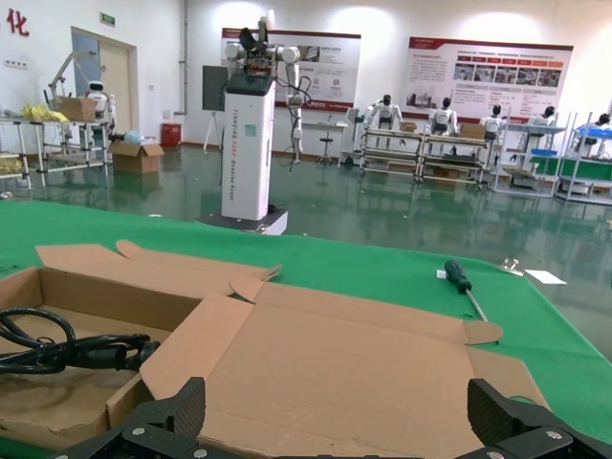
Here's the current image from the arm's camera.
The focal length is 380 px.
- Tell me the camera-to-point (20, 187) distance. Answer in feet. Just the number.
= 13.3
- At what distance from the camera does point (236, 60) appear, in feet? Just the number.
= 8.4
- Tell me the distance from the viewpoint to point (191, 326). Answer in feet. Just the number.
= 1.2
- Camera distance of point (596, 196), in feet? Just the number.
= 17.8
